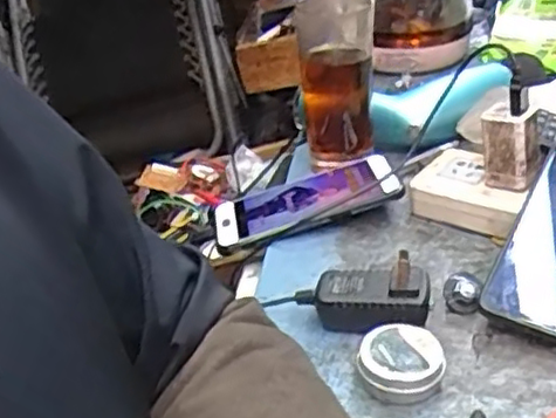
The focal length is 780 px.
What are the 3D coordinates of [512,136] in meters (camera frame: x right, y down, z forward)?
(0.172, -0.053, 0.567)

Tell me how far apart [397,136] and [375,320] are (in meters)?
0.283

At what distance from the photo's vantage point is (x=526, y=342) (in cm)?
48.9

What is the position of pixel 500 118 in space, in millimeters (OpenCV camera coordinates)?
(164, -67, 572)

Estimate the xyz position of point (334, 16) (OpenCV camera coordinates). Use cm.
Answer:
(4.9, -16.7, 67.7)

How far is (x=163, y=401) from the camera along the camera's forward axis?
340 mm

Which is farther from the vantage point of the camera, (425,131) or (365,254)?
(425,131)

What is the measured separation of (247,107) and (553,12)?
1.353 meters

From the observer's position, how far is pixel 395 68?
0.920 m

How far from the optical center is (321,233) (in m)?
0.617

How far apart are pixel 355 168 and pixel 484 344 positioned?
0.746ft

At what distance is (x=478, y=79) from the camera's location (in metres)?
0.723

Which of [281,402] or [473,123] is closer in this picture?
[281,402]

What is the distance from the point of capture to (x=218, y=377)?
0.345 meters

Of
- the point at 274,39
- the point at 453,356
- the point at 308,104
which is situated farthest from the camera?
the point at 274,39

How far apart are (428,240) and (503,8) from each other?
1.439ft

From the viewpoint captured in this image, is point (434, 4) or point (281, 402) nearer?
point (281, 402)

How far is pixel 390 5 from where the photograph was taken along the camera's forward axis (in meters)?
0.976

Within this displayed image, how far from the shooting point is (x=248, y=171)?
0.996 meters

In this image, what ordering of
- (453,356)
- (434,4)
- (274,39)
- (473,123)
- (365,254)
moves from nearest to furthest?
(453,356), (365,254), (473,123), (434,4), (274,39)

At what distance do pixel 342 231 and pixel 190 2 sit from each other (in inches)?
61.91

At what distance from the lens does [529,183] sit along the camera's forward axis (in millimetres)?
587

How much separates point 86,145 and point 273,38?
123.9cm
